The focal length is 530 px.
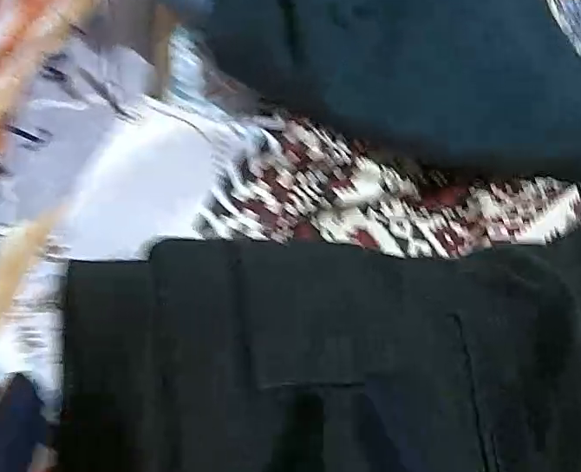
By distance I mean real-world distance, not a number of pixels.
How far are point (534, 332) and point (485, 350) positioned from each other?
2.0 centimetres

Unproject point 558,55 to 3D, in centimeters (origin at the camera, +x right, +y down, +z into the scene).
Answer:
(18.1, -11.6, 30.7)

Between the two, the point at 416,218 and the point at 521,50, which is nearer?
the point at 416,218

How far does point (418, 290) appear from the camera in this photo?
0.517 ft

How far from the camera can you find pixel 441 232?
0.24 metres

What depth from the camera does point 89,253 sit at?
0.15m

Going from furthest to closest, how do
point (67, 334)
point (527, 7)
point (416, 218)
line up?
1. point (527, 7)
2. point (416, 218)
3. point (67, 334)

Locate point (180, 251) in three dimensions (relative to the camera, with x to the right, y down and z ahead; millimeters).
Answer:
(-29, 4, 139)

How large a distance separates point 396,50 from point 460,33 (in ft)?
0.18

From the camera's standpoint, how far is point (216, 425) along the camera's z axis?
0.403 feet

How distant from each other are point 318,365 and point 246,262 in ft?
0.11

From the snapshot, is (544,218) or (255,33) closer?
(255,33)

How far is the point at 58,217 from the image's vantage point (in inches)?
5.84

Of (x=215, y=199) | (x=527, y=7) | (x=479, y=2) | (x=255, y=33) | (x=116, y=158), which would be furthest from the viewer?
(x=527, y=7)

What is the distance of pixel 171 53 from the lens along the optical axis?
0.23 m

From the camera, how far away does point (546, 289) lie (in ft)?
0.53

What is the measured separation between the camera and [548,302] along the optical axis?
0.525 ft

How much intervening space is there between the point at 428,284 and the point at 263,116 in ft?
0.33

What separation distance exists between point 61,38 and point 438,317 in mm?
240

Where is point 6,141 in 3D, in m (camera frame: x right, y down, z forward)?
(-0.140, -0.048, 0.236)

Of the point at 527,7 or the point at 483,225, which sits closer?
the point at 483,225

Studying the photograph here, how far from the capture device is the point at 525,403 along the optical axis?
147 mm

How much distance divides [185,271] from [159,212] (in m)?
0.04
